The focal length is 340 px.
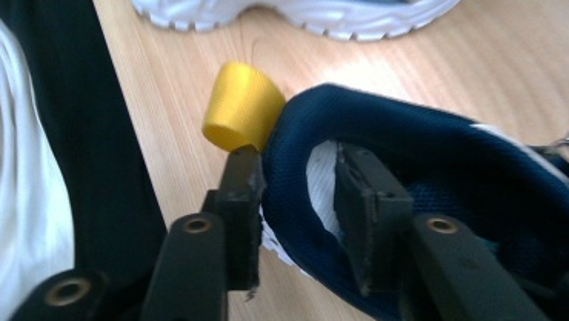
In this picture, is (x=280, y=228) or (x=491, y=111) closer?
(x=280, y=228)

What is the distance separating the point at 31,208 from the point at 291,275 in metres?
0.222

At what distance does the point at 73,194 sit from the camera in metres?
0.275

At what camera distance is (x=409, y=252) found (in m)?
0.071

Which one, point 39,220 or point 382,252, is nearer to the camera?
point 382,252

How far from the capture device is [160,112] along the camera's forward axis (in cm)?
22.0

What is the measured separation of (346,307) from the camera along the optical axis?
0.583 ft

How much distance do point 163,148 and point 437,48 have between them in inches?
7.15

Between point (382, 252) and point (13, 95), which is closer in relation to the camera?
point (382, 252)

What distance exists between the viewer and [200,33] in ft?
0.758

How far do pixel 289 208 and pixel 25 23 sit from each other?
0.387 metres

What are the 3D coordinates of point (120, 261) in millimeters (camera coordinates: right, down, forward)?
(-135, 83, 270)

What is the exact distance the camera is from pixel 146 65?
0.756 ft

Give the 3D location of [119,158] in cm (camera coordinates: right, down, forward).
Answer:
(-14.6, -0.1, 28.9)

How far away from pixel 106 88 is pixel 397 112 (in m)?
0.290

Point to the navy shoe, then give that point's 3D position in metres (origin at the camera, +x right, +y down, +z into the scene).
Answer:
(439, 169), at (0.062, 0.004, 0.138)

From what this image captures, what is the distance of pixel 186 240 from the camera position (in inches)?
2.54

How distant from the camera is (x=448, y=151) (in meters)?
0.125
